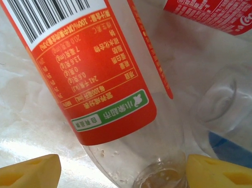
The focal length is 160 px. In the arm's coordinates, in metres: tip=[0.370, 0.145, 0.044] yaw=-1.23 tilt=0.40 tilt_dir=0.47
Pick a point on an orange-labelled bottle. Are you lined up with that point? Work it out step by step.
Orange-labelled bottle: at (93, 70)
Where the gripper would land: (125, 143)
Error right in the image ≈ -0.010 m
Error up in the image ≈ 0.048 m
Image right, in the arm's axes = (cos(yaw), sin(yaw)) = (cos(-1.23), sin(-1.23)) = (0.334, -0.942)
Image up, in the arm's axes = (-sin(yaw), cos(yaw)) = (0.942, 0.334)
Move = error right × image right + error up × image up = -0.010 × (0.334, -0.942) + 0.048 × (0.942, 0.334) = (0.042, 0.025) m
Goal = tip + move = (0.370, 0.145) + (0.042, 0.025) = (0.412, 0.170) m
Length of the move = √(0.042² + 0.025²) = 0.049 m
Lined up (within 0.02 m)? 0.049 ≥ 0.02, so no
